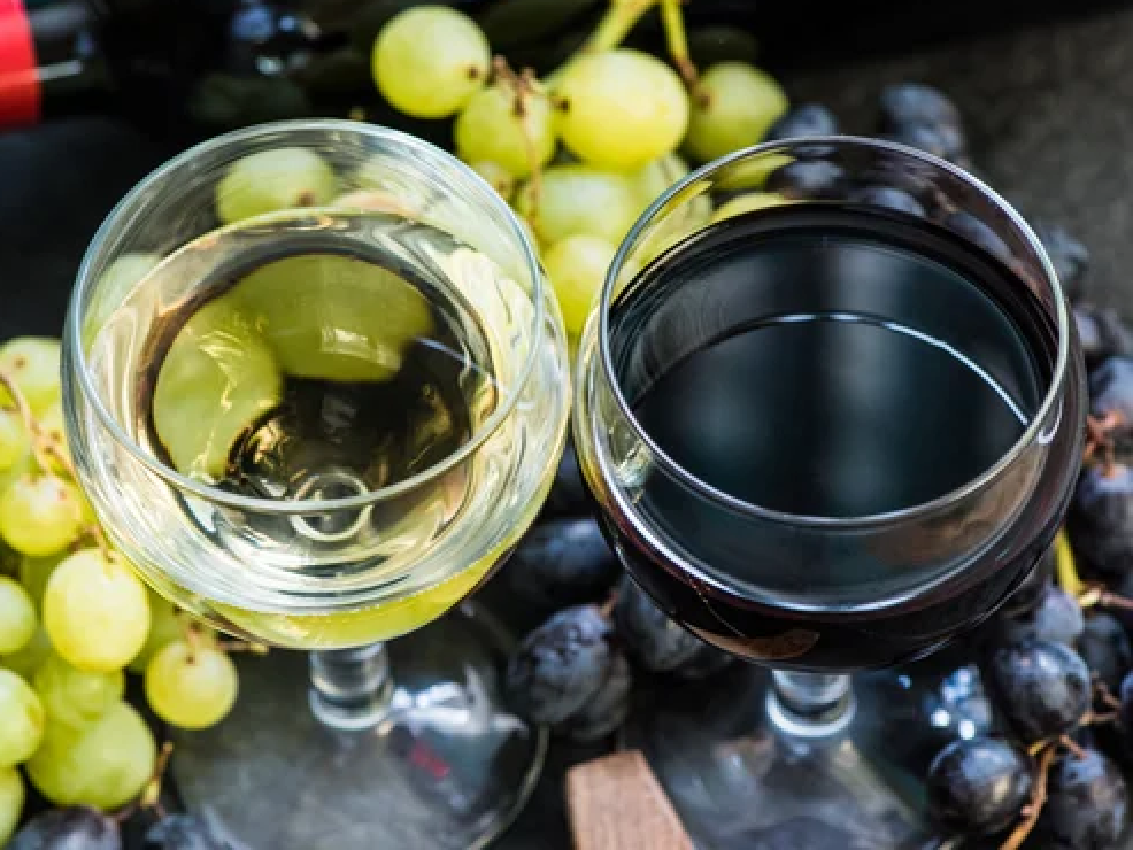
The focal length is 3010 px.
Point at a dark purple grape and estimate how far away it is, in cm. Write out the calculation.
Location: (559, 665)
Edge pixels: (522, 715), (600, 612)
Size in the image = √((600 - 522)² + (715 - 612)²) = 129 px
True size ≈ 2.0 cm
Distance from the camera = focal length · true size / size in the image = 3010 · 2.0 / 129 = 46.7 cm
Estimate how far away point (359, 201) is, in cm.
43.4
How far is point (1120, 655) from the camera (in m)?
0.474
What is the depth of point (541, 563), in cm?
47.1
